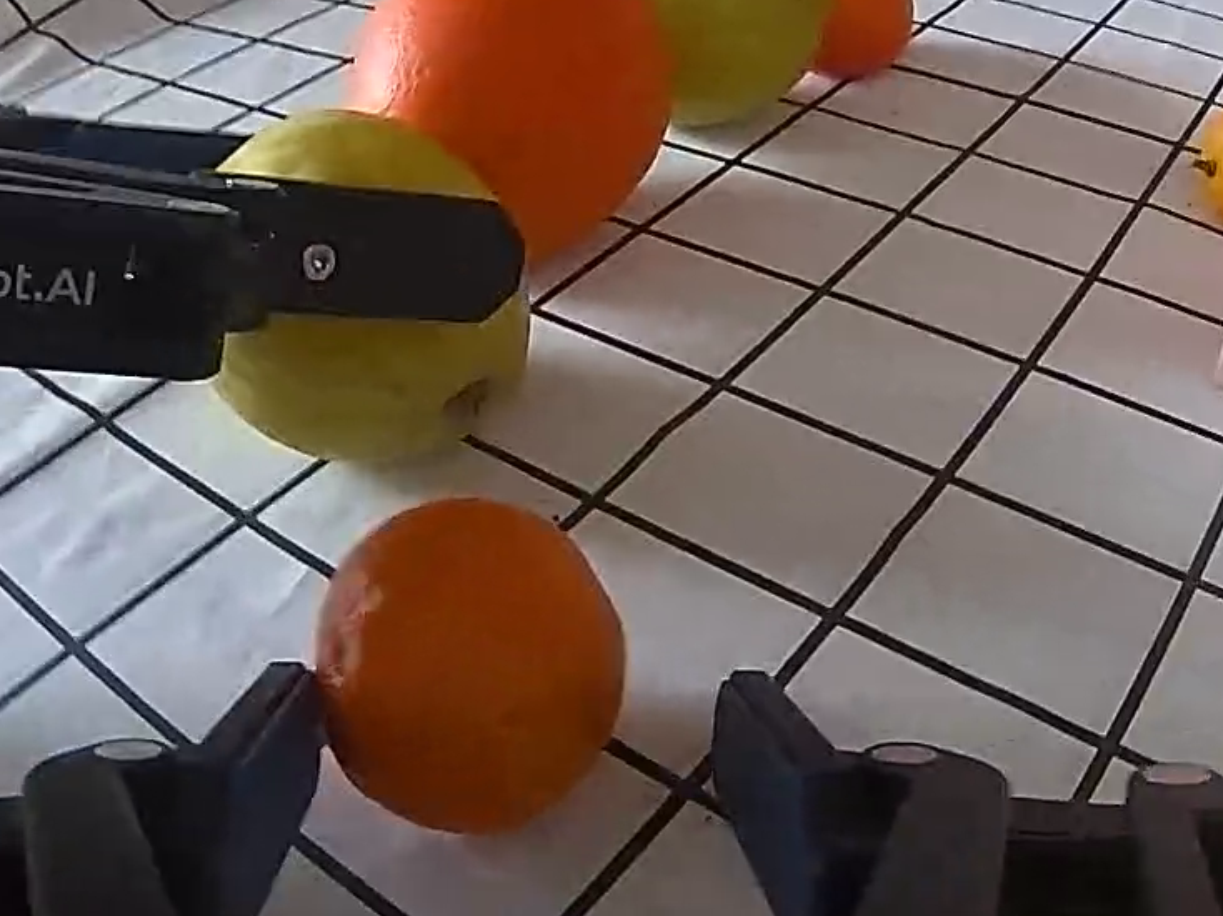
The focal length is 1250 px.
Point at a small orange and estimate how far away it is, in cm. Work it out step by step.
Location: (475, 663)
Opposite edges: (433, 828), (505, 503)
Span in pixels = √((505 − 433)² + (828 − 503)²) = 333 px
True span ≈ 3.9 cm
Distance = focal length × true span ÷ span in pixels = 1250 × 3.9 ÷ 333 = 14.6 cm
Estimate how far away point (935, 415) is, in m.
0.223
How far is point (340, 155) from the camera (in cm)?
20.4
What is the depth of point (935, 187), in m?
0.289
